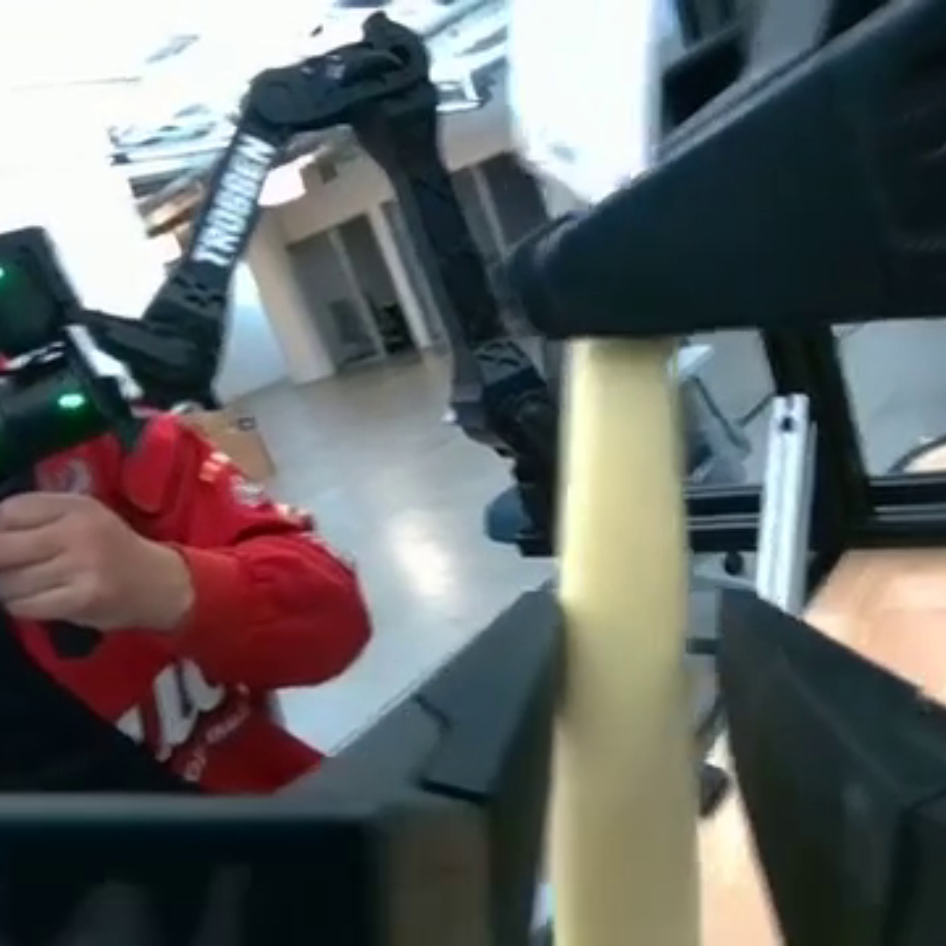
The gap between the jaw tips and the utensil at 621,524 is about 14 mm.
